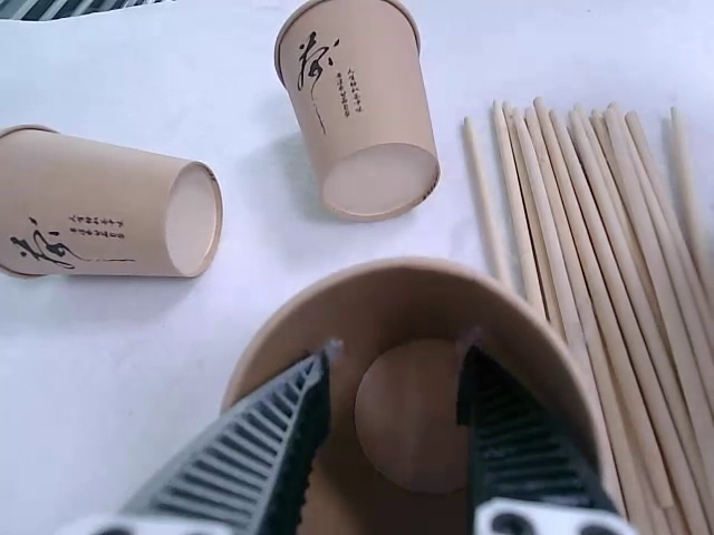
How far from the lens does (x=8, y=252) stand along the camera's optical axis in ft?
0.721

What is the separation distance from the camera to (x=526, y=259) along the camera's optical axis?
209mm

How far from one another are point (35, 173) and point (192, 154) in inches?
3.97

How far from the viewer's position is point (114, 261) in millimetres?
219

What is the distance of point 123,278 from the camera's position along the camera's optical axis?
0.256 metres

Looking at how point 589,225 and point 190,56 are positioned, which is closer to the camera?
point 589,225

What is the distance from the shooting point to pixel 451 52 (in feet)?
0.992

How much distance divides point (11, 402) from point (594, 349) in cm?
24.9

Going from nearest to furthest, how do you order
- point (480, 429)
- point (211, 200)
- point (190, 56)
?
point (480, 429) < point (211, 200) < point (190, 56)

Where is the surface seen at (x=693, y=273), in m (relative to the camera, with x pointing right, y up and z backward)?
(0.126, -0.002, -0.191)

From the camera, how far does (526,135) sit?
0.247m

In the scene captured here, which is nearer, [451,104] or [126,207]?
[126,207]

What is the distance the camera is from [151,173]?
0.212 m

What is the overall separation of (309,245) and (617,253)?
0.437 ft

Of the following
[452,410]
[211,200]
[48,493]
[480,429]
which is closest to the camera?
[480,429]

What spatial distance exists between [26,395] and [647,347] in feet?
0.854

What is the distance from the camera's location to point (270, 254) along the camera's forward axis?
24.4 cm

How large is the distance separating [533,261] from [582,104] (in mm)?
101

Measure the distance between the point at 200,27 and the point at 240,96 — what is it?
10.6 centimetres

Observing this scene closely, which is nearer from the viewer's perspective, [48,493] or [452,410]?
[452,410]

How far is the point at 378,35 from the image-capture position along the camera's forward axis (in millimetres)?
224

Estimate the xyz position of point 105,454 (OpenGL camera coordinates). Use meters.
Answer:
(-0.102, -0.075, -0.205)

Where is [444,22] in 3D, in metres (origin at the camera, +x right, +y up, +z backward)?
(0.055, 0.156, -0.321)
